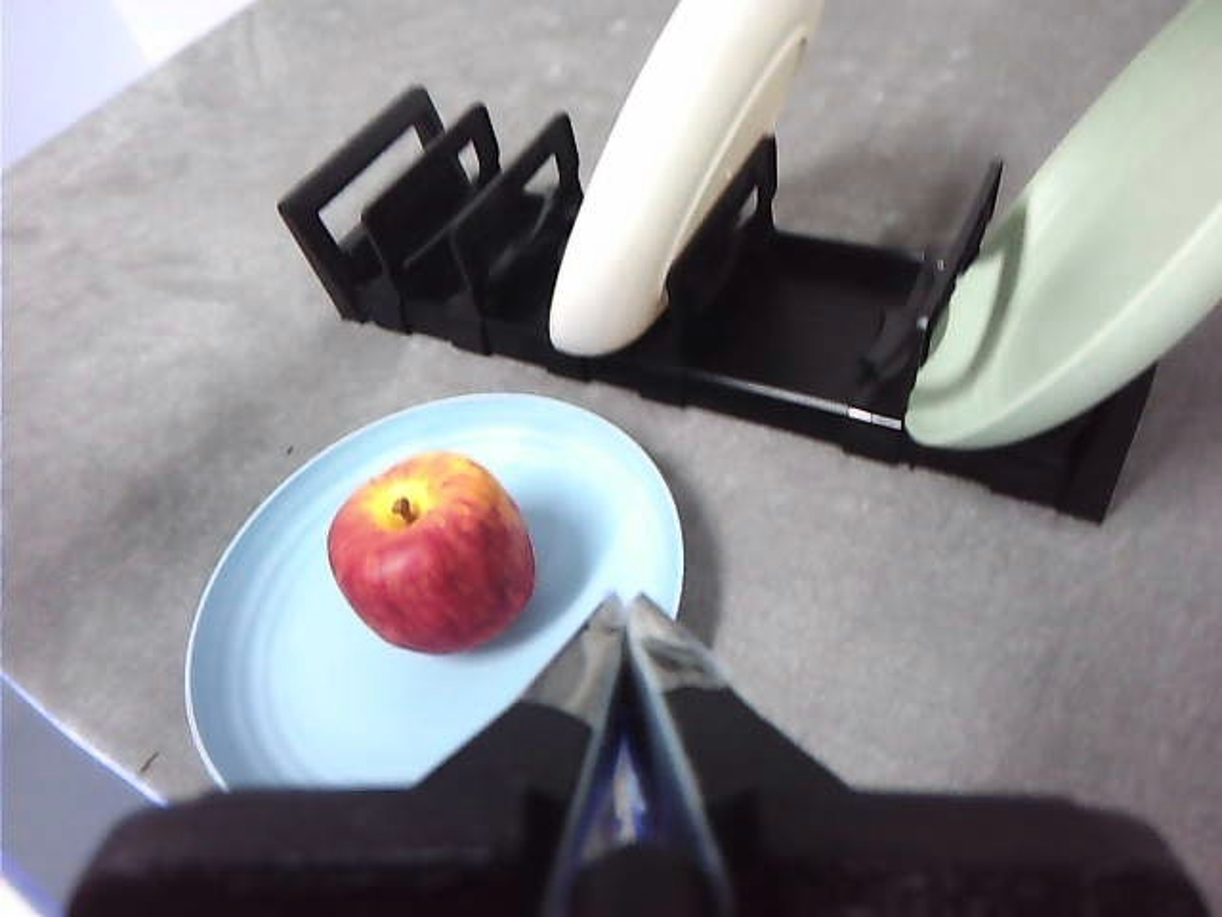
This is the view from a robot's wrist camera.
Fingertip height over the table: 18.3 cm
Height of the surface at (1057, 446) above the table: 2.8 cm
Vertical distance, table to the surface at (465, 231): 7.1 cm
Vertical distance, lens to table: 30.1 cm
